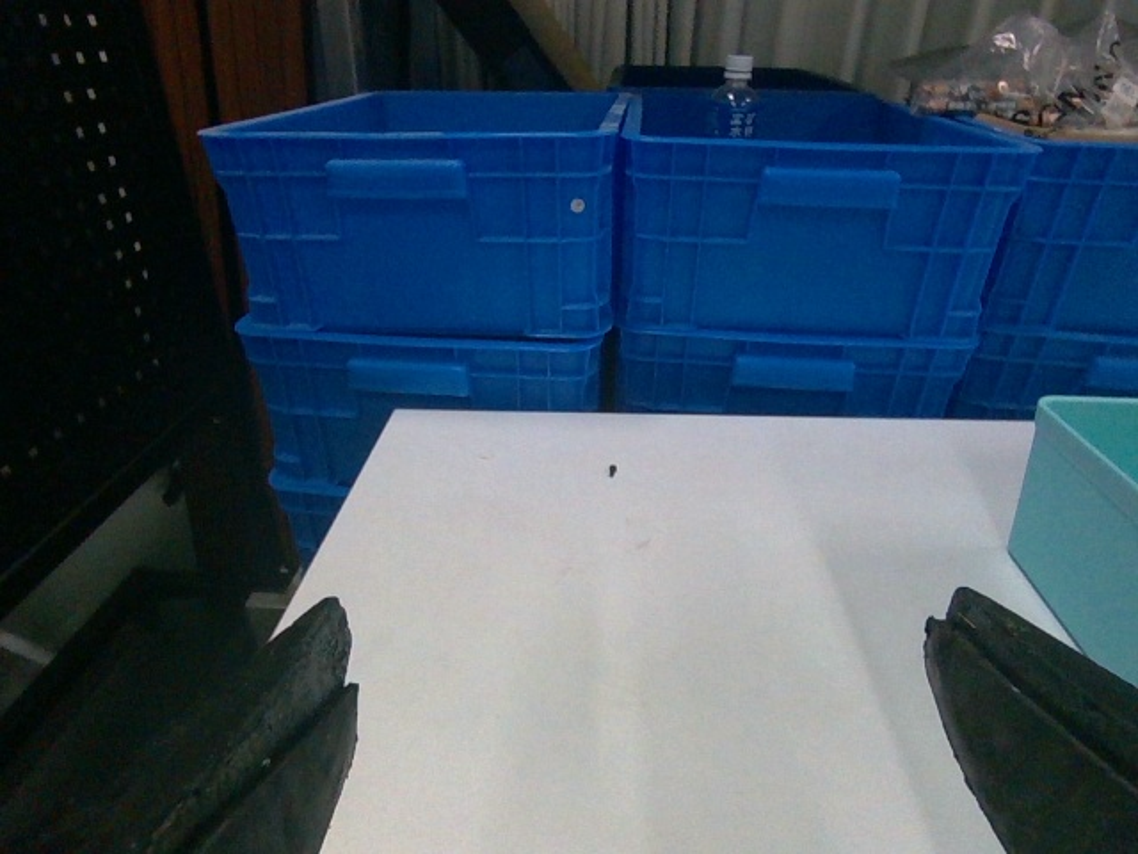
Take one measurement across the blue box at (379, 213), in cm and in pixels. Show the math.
Real size ≈ 29.8 cm
Endpoints: (231, 212), (610, 215)
Apparent size = √((610 - 231)² + (215 - 212)²) = 379 px
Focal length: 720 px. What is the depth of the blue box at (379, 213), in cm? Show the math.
Distance = focal length · real size / apparent size = 720 · 29.8 / 379 = 56.6 cm
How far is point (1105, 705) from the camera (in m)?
0.075
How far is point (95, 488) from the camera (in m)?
0.838
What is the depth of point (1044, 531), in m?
0.406
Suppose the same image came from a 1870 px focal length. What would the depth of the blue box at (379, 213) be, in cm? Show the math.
Distance = focal length · real size / apparent size = 1870 · 29.8 / 379 = 147.0 cm
